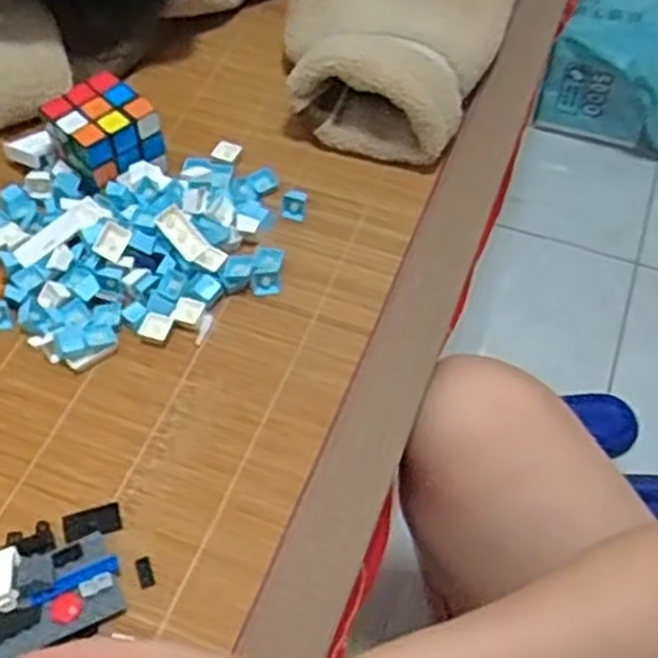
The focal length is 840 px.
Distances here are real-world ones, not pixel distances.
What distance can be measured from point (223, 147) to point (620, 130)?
895mm

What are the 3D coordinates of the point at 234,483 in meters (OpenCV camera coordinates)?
(-0.055, 0.091, 0.492)

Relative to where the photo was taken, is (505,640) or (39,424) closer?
(505,640)

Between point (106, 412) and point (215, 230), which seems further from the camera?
point (215, 230)

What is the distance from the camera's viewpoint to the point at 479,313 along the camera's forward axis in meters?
1.130

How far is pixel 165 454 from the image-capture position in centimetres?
50.5

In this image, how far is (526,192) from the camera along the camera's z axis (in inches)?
51.39

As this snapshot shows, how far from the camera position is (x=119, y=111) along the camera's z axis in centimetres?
59.0

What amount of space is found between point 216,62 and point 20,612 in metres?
0.477

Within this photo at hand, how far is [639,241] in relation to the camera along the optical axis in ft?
4.066

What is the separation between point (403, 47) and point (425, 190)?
10.8 cm

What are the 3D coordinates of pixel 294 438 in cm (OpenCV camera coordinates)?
(-2.1, 6.7, 51.1)

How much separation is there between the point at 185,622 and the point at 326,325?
20.9cm

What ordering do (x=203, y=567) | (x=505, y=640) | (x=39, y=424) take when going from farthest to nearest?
1. (x=39, y=424)
2. (x=203, y=567)
3. (x=505, y=640)

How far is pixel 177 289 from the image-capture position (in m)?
0.562

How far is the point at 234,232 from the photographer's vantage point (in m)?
0.587

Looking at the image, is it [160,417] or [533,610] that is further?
[160,417]

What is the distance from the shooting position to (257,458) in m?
0.503

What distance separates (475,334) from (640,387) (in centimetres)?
22.2

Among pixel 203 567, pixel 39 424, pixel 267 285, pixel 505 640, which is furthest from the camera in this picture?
pixel 267 285

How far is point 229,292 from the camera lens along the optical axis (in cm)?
56.4

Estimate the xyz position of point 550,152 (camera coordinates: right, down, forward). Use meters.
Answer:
(0.368, -0.294, 1.387)

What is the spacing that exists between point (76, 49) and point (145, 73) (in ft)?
0.190
